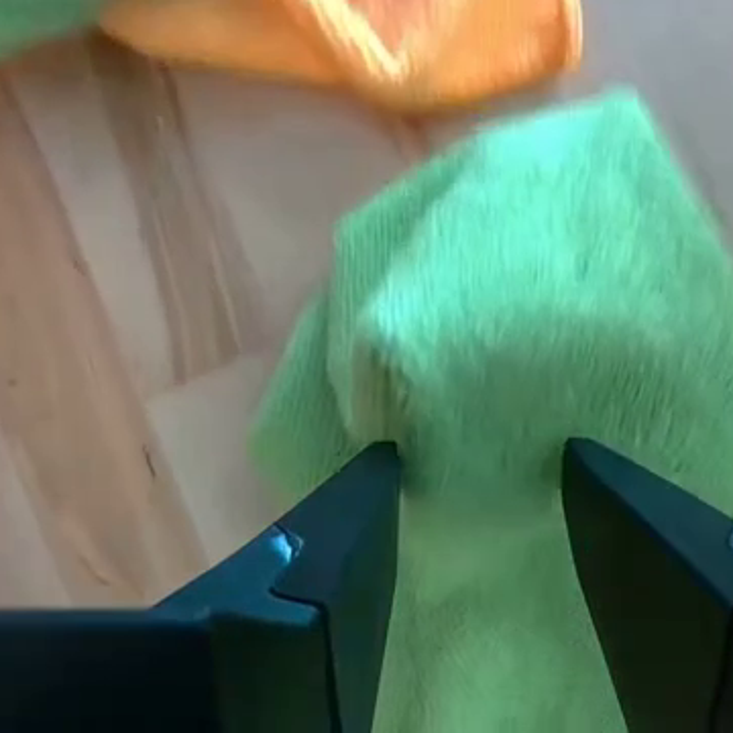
### Which side would I find the green towel seen at (601,347) on relative to my fingers, left or right? Answer in JSON.
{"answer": "right"}

### camera view, up or down, to get the fingers pointed at the green towel seen at (601,347)
Answer in JSON.
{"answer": "up"}

